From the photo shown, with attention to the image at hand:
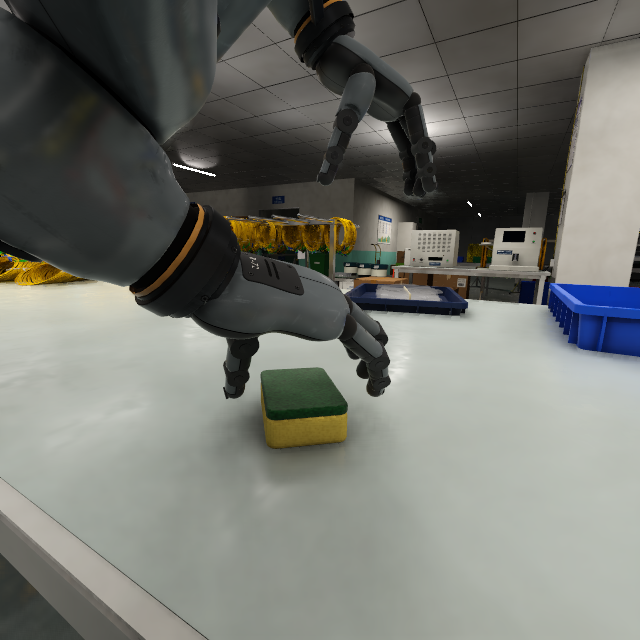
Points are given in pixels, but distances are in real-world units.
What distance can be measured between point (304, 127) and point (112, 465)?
18.654ft

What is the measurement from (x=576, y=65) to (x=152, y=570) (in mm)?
4764

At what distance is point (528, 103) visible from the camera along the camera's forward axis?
4129mm

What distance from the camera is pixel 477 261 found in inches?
280.25

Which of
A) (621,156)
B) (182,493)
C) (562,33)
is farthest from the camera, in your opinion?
(621,156)

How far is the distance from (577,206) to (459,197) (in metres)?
8.487

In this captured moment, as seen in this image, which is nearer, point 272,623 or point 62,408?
point 272,623

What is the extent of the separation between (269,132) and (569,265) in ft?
14.669

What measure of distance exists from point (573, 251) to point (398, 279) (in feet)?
5.403

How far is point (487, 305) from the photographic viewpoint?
3.454 feet

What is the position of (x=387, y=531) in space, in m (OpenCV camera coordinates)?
(0.037, 0.116, 0.188)

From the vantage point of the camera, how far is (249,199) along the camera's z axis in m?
10.110

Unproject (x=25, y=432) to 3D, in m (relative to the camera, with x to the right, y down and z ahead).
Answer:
(-0.239, 0.091, 0.280)

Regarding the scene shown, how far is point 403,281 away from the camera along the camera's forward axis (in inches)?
140.49

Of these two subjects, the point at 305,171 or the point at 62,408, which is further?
the point at 305,171

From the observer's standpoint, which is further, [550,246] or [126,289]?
[550,246]

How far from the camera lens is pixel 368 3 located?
8.319ft

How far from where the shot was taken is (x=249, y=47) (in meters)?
3.118

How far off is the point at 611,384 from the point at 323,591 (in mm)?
439

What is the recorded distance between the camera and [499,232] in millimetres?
3864

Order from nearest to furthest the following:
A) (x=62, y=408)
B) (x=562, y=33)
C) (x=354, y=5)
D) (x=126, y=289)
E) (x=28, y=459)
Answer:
(x=28, y=459) < (x=62, y=408) < (x=126, y=289) < (x=354, y=5) < (x=562, y=33)

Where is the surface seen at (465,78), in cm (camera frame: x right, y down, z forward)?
(151.2, -250.9, 357.9)

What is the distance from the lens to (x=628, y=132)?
2967 mm
